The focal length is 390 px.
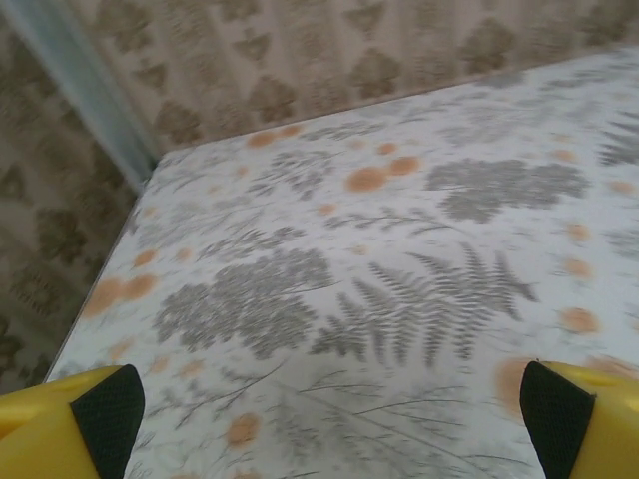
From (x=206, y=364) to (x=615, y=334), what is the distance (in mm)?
270

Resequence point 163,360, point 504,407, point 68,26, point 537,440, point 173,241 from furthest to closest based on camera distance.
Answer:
point 68,26 > point 173,241 > point 163,360 > point 504,407 > point 537,440

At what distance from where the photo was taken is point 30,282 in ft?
1.267

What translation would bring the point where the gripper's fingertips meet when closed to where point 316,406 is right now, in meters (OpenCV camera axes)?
(-0.006, 0.071, 0.151)

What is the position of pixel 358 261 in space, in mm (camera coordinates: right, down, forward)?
(30, 18, 321)

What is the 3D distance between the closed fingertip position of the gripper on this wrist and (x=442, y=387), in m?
0.166

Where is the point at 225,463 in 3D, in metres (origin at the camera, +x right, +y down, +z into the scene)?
(-0.059, 0.136, 0.234)

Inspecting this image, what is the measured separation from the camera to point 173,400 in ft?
0.897

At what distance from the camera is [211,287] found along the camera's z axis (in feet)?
1.122

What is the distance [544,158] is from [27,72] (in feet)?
1.790

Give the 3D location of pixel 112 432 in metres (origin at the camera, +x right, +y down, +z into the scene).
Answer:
(-0.045, 0.041, 0.082)

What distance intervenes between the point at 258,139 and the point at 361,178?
0.600ft

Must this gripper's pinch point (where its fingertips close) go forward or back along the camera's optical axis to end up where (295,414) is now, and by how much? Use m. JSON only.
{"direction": "forward", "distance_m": 0.151}

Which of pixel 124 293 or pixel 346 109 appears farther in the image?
pixel 346 109

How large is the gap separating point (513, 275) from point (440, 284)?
5.1 centimetres

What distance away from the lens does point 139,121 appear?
0.548 metres

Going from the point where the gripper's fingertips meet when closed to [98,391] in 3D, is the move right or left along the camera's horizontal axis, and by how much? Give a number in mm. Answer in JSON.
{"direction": "left", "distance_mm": 47}

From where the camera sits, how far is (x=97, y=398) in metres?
0.077

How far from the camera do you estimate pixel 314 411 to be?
0.243m

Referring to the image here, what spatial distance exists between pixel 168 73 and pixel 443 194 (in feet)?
1.273

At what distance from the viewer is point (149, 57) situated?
48.9 cm

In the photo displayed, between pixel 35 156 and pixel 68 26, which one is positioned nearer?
pixel 35 156

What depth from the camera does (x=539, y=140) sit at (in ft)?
1.215

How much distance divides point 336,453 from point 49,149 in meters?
0.446

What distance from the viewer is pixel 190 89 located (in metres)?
0.517

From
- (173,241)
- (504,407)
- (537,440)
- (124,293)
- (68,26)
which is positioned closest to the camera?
(537,440)

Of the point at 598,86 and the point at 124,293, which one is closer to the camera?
the point at 124,293
